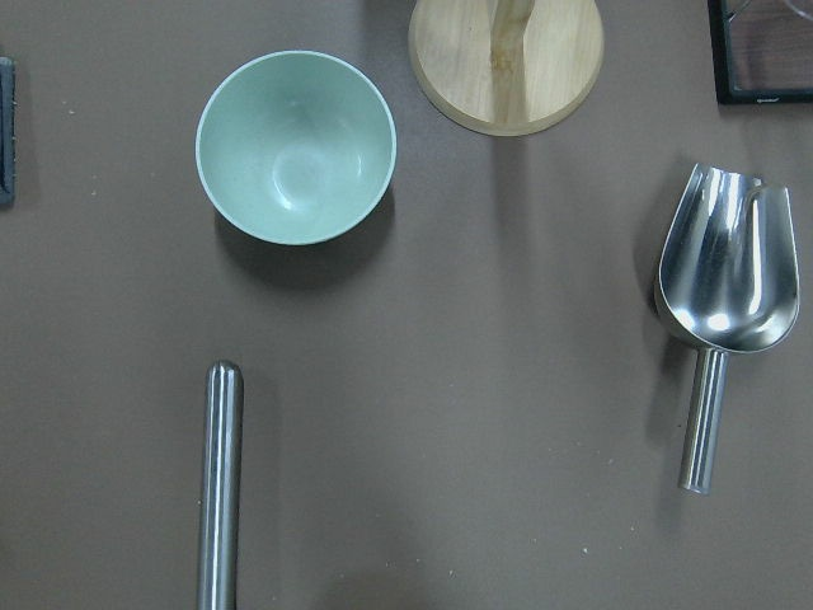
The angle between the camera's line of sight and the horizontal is 84 degrees.
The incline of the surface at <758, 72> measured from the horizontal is 1 degree.
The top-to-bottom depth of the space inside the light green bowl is 5.0 centimeters.
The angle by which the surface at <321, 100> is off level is 57 degrees.
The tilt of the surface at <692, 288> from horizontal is 10 degrees.
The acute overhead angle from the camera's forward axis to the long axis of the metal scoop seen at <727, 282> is 23 degrees.
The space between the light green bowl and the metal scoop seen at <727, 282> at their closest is 19.3 centimeters.
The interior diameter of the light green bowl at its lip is 12.6 centimeters.
